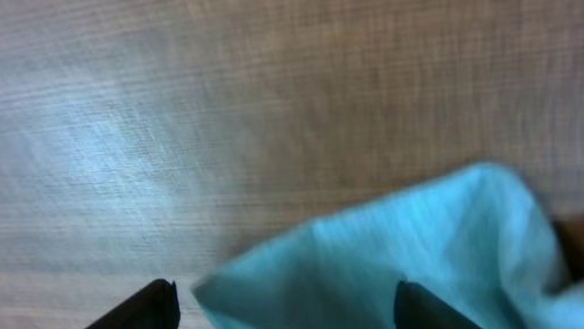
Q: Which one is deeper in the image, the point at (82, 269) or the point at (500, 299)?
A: The point at (82, 269).
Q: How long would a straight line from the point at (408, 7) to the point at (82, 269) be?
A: 4.9 inches.
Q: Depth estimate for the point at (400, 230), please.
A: 3.8 inches.
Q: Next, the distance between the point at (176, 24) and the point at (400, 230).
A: 3.4 inches.
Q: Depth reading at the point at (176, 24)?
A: 4.3 inches.
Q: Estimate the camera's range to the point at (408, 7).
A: 3.8 inches.
